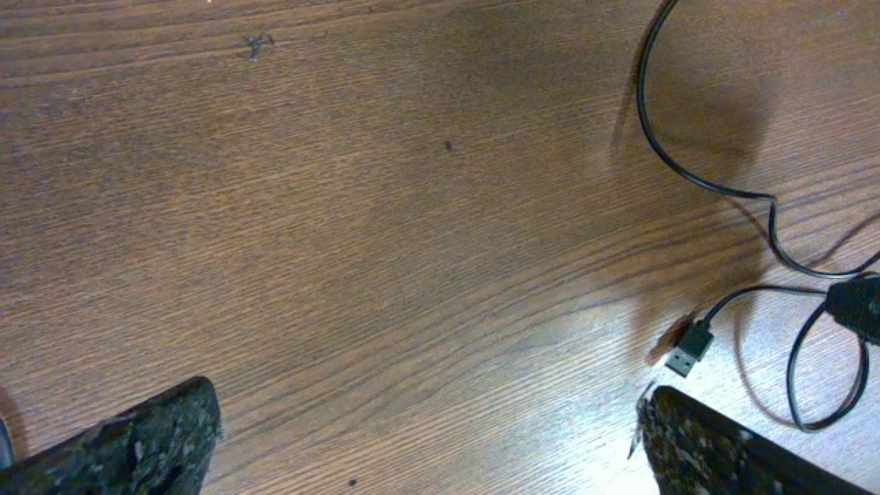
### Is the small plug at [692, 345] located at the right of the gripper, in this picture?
yep

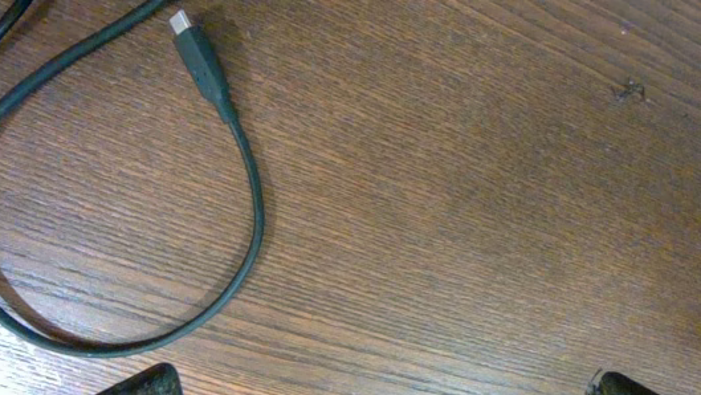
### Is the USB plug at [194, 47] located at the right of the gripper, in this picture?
nope

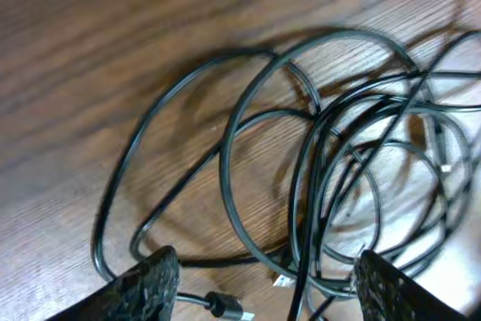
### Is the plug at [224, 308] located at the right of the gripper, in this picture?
nope

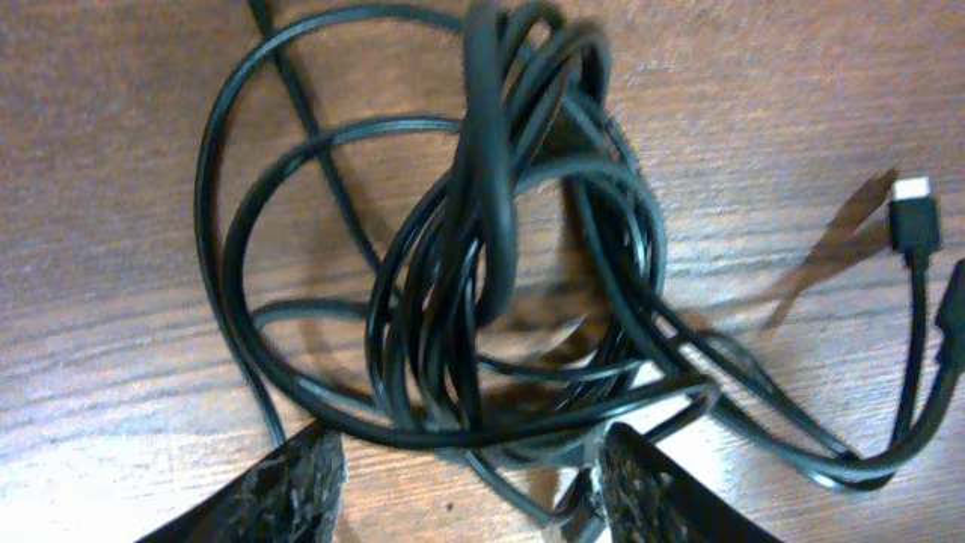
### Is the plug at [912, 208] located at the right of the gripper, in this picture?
yep

